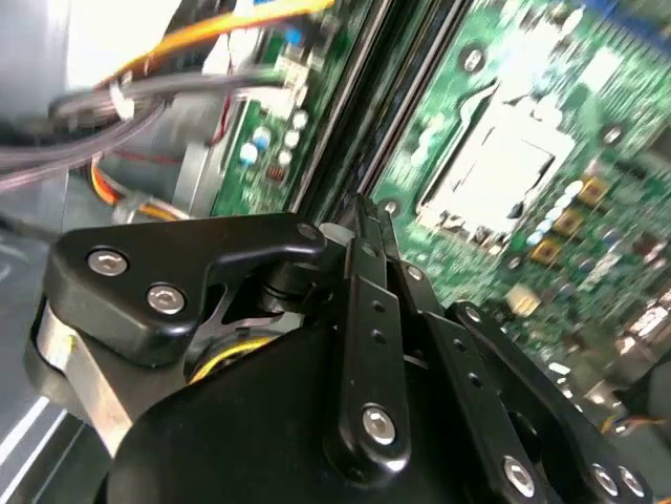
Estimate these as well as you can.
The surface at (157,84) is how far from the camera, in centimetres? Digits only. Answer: 13.0
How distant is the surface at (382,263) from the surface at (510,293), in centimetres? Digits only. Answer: 13.7
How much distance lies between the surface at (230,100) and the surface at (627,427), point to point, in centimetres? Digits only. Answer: 26.2
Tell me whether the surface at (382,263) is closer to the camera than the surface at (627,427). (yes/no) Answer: Yes
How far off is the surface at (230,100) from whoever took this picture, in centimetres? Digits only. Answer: 19.1
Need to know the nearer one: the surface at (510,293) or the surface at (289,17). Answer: surface at (289,17)
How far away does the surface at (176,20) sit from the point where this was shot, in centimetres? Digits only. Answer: 12.4
